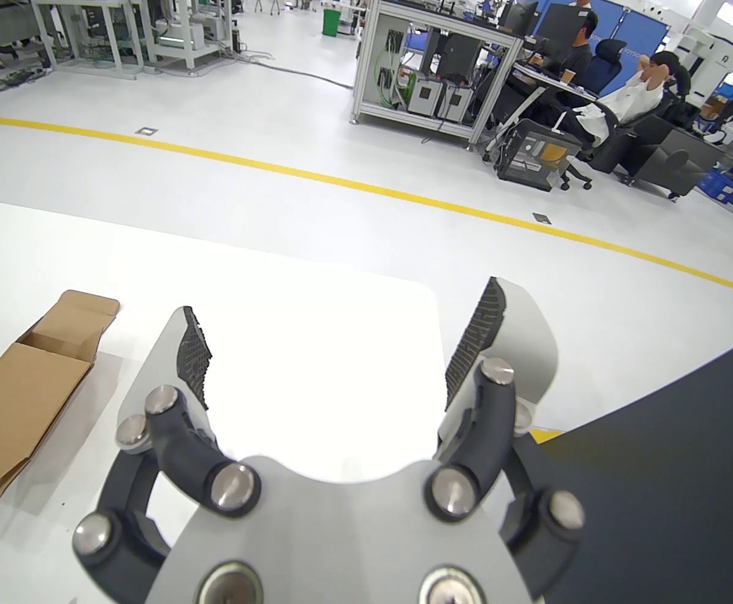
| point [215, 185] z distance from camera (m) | 1.61 |
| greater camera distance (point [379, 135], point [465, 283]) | point [379, 135] |
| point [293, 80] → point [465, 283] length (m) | 3.17 |
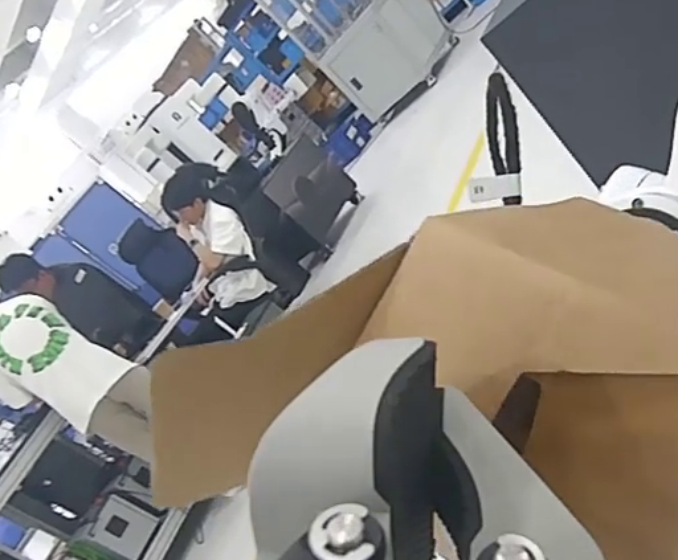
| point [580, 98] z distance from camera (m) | 1.08 |
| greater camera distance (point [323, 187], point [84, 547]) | point [323, 187] |
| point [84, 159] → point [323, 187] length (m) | 3.75 |
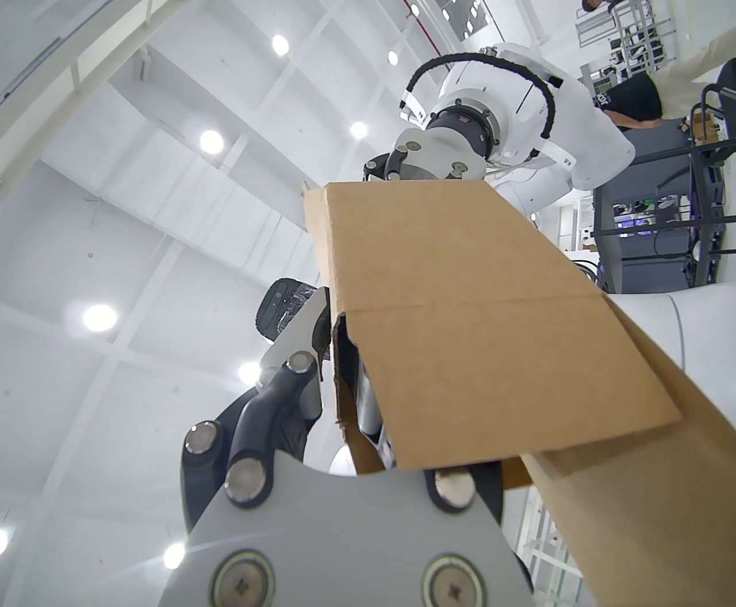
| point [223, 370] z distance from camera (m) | 4.47 |
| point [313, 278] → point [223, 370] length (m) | 2.08 |
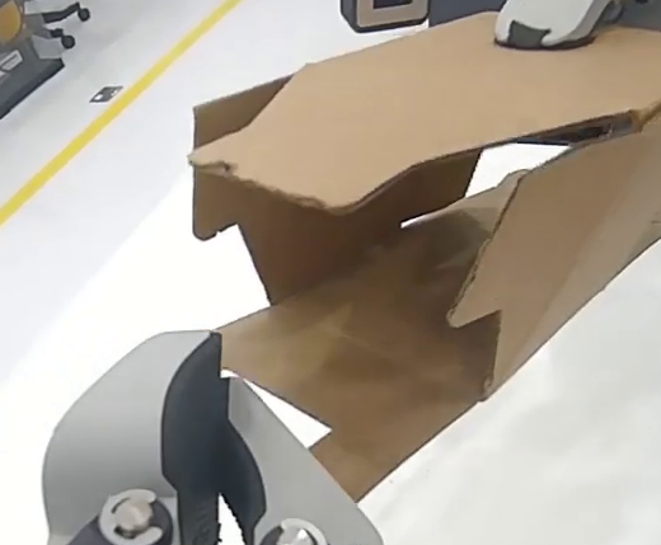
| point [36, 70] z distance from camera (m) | 2.79 |
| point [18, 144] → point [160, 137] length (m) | 0.70 |
